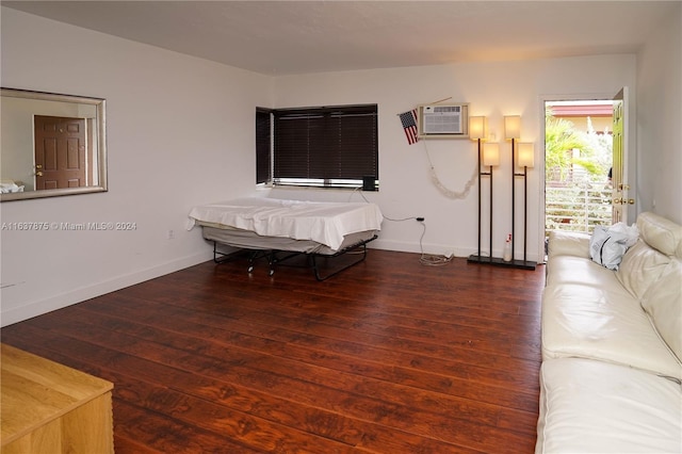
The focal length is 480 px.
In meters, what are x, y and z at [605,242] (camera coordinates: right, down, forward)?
(1.98, 0.12, 3.60)

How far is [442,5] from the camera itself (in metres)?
3.60

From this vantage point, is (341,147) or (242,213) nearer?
(242,213)

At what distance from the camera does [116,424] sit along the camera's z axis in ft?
7.71

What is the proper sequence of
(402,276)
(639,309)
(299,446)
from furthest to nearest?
(402,276), (639,309), (299,446)

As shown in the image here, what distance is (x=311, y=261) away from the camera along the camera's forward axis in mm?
5676

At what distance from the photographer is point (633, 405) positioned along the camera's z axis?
1.65m

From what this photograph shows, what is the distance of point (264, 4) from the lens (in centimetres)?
361

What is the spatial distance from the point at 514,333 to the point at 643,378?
1.66 metres

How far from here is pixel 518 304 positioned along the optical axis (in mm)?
4191

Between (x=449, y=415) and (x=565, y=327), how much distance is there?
28.1 inches

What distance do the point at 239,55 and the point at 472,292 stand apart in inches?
142

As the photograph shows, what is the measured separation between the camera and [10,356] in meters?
2.20

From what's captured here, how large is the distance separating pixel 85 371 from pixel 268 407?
1.25 metres

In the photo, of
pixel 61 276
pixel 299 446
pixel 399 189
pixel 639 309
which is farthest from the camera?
pixel 399 189

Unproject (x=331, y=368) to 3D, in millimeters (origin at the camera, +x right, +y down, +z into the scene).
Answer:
(-56, 873, 2979)

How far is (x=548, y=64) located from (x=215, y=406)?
5077mm

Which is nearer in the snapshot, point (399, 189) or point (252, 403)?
point (252, 403)

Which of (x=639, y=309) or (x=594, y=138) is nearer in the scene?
(x=639, y=309)

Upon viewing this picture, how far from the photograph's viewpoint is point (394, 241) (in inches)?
257

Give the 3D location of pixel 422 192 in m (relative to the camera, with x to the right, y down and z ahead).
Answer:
(1.06, -0.45, 6.29)

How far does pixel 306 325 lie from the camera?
3725 millimetres

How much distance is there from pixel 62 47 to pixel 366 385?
373 centimetres
